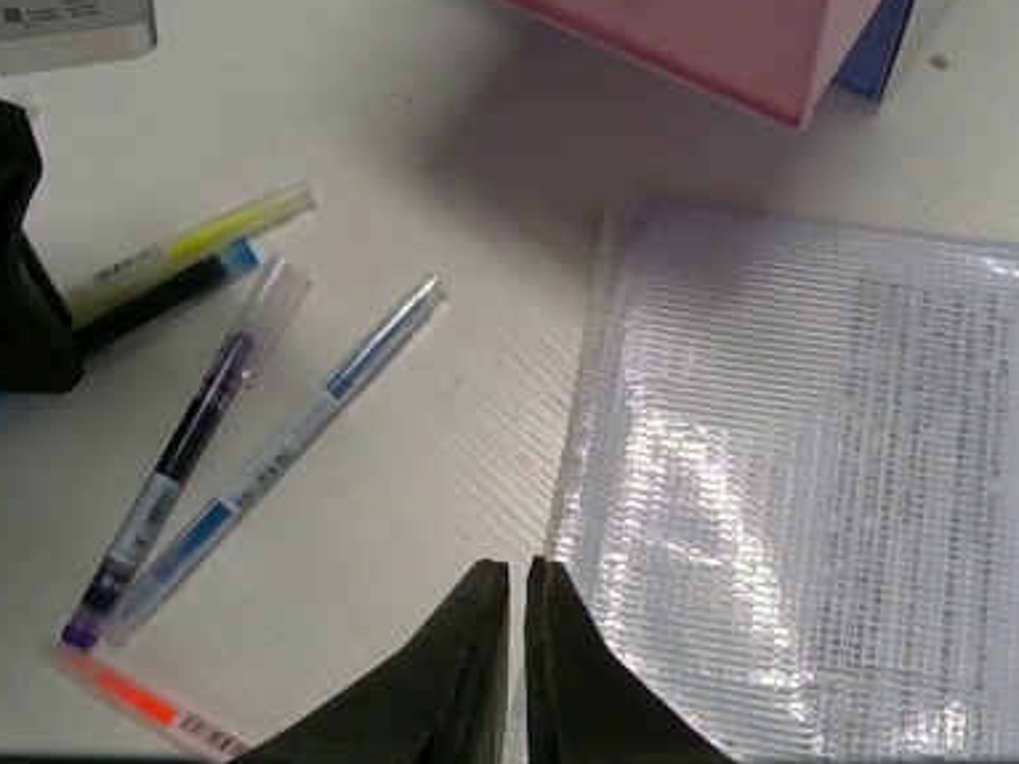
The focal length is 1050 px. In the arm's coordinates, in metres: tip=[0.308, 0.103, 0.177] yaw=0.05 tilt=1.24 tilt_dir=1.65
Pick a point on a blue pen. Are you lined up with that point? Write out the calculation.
Blue pen: at (392, 334)
Spot straight below the gripper: (581, 723)
Error right in the image ~ -0.063 m
Error up in the image ~ 0.126 m
Image right, in the arm's axes = (cos(yaw), sin(yaw)) = (cos(0.05), sin(0.05)) = (0.999, 0.050)
Image up, in the arm's axes = (-sin(yaw), cos(yaw)) = (-0.050, 0.999)
Move = error right * image right + error up * image up = -0.063 * (0.999, 0.050) + 0.126 * (-0.050, 0.999) = (-0.069, 0.123) m
Target = tip + move = (0.308, 0.103) + (-0.069, 0.123) = (0.239, 0.226) m
Distance to move = sqrt((-0.069)**2 + 0.123**2) = 0.141 m
Lined up (within 0.02 m)? 0.141 >= 0.02, so no
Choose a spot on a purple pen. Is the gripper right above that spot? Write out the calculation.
Purple pen: at (280, 283)
Spot straight below the gripper: (581, 723)
Error right in the image ~ -0.103 m
Error up in the image ~ 0.146 m
Image right, in the arm's axes = (cos(yaw), sin(yaw)) = (cos(0.05), sin(0.05)) = (0.999, 0.050)
Image up, in the arm's axes = (-sin(yaw), cos(yaw)) = (-0.050, 0.999)
Move = error right * image right + error up * image up = -0.103 * (0.999, 0.050) + 0.146 * (-0.050, 0.999) = (-0.110, 0.141) m
Target = tip + move = (0.308, 0.103) + (-0.110, 0.141) = (0.198, 0.244) m
Distance to move = sqrt((-0.110)**2 + 0.141**2) = 0.179 m
Lined up (within 0.02 m)? 0.179 >= 0.02, so no
